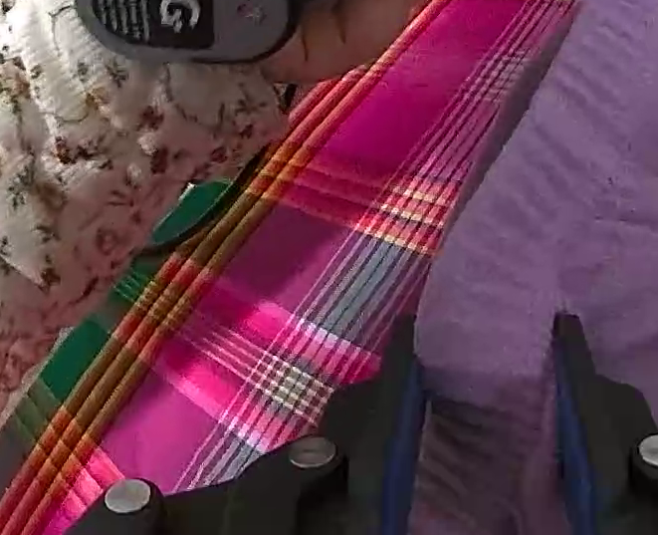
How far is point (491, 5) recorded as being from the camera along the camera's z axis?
0.821 feet

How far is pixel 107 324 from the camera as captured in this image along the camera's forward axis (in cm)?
23.4

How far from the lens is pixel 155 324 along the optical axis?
0.221 meters

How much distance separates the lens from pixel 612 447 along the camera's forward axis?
0.074m

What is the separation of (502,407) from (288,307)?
0.097 metres

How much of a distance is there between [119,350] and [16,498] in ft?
0.250

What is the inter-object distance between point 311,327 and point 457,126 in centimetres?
8.9

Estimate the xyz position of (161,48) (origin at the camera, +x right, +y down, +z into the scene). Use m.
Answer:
(-0.037, -0.044, 0.120)

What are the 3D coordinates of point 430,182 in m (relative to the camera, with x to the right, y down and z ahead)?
(0.034, -0.028, 0.202)

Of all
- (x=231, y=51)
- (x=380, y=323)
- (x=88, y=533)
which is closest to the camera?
(x=88, y=533)

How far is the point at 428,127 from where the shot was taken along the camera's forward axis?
21.9cm

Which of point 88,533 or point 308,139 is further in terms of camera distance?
point 308,139

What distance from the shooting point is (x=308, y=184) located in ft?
0.748

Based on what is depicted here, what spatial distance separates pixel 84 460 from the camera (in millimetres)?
199

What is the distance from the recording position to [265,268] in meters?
0.212

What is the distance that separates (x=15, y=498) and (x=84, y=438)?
0.146ft

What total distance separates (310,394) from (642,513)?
119 millimetres

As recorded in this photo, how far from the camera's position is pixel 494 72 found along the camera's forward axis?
22.1cm

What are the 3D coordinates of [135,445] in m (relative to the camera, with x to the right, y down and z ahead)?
(-0.067, 0.060, 0.192)

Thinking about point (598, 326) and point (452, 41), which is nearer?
point (598, 326)

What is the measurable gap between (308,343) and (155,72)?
9.0cm

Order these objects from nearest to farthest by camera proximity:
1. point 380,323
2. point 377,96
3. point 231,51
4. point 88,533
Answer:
point 88,533 → point 231,51 → point 380,323 → point 377,96
